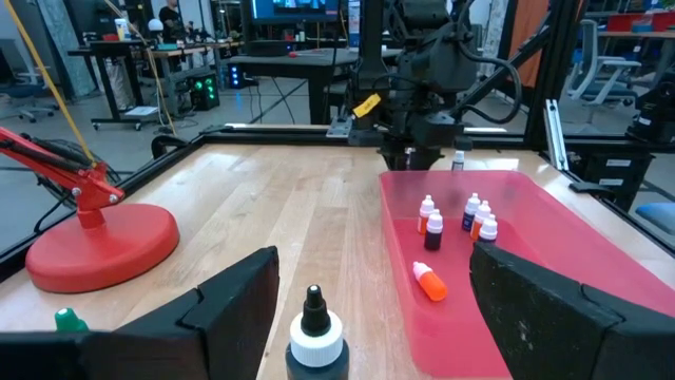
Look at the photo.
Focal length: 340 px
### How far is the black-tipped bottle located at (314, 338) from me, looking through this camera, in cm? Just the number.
17.5

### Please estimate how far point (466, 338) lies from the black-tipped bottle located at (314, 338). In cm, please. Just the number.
12.2

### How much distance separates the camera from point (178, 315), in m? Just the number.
0.063

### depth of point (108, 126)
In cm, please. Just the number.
397.8

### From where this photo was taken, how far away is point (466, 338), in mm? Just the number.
237

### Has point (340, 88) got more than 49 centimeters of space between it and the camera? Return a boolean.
true

